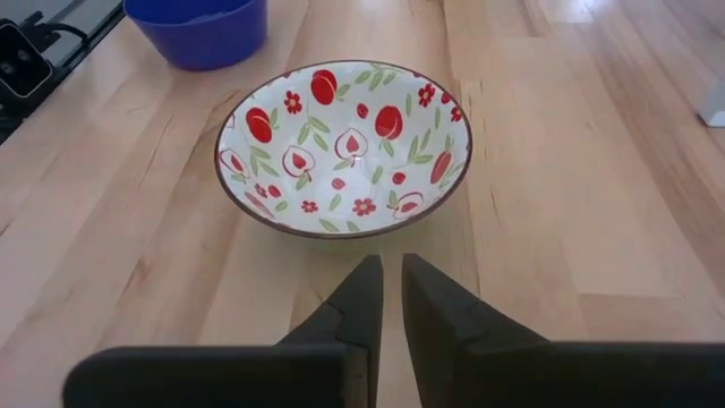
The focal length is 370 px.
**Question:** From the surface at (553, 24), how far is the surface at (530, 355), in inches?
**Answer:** roughly 14.8 inches

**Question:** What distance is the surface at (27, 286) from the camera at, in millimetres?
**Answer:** It's 197 millimetres away.

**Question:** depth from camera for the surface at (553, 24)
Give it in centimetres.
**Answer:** About 33.3 centimetres.

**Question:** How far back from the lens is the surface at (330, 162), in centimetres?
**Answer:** The camera is 22.4 centimetres from the surface at (330, 162).

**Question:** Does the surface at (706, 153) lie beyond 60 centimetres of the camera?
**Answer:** No.

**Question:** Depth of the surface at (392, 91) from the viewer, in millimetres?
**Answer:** I'd say 207 millimetres.

